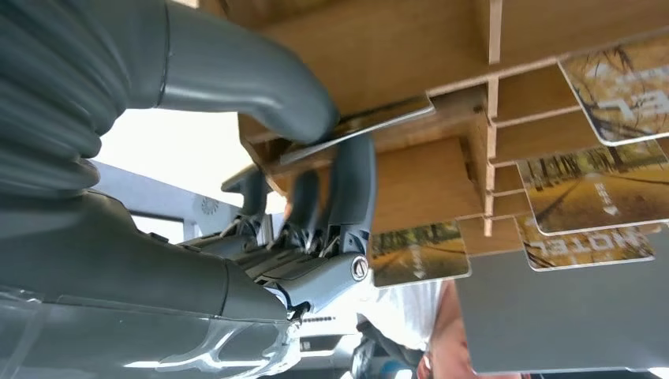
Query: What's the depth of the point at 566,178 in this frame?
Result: 14.6 cm.
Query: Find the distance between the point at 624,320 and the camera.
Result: 30.3 cm.
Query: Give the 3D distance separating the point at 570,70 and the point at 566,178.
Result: 6.0 cm.
